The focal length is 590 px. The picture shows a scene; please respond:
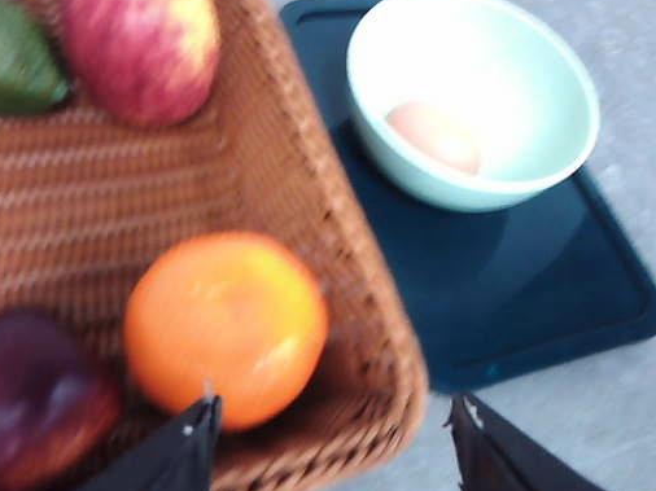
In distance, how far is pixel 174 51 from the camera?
0.881ft

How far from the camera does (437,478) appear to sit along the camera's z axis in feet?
0.877

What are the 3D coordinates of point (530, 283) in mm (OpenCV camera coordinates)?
(114, 21, 329)

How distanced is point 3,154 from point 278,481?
0.207 m

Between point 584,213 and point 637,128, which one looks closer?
point 584,213

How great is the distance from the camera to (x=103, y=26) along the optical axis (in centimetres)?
25.8

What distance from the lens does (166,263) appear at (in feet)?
0.731

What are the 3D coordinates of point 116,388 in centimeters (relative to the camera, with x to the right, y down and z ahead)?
(-7.4, 5.0, 20.7)

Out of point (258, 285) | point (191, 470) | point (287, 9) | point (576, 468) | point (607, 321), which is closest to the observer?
point (191, 470)

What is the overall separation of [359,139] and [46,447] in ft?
0.694

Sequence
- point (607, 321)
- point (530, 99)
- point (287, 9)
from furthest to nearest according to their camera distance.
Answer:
point (287, 9) > point (530, 99) > point (607, 321)

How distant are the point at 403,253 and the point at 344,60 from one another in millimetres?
143

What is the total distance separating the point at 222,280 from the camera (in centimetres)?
21.6

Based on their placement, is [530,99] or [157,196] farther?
[530,99]

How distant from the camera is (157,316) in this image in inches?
8.27

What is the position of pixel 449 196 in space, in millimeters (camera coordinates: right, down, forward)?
(61, -25, 295)

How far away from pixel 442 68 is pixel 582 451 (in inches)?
9.22

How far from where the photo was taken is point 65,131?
302 mm

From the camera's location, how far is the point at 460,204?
0.301m

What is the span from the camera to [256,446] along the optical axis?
22.5cm

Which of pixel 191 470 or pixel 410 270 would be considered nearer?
pixel 191 470

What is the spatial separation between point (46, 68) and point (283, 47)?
10.9cm
